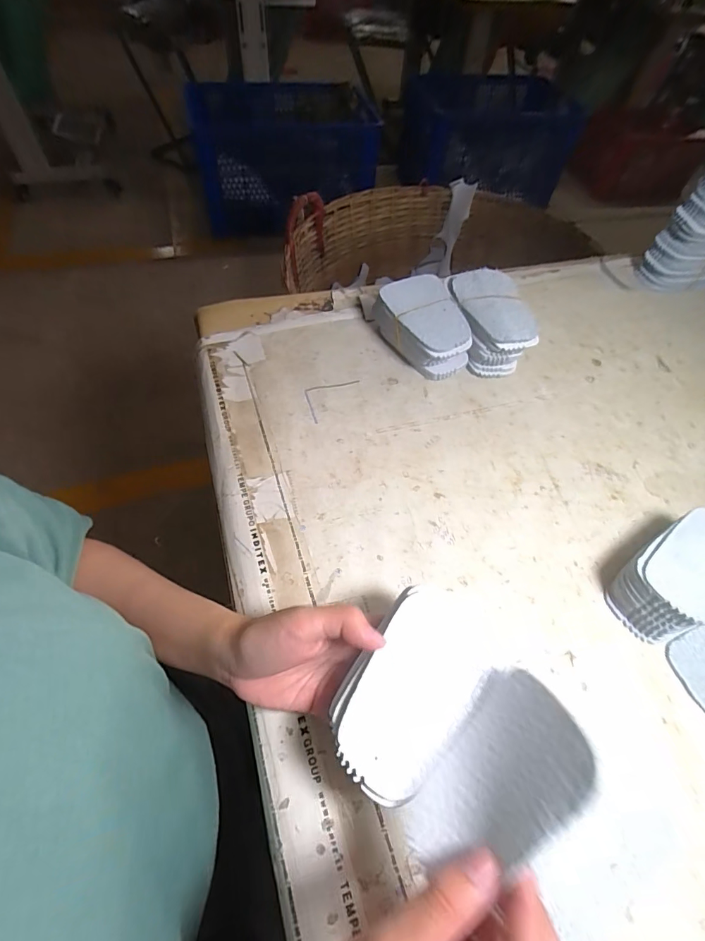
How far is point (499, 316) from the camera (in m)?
0.418
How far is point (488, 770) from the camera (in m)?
0.188
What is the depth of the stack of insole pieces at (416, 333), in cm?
44.6
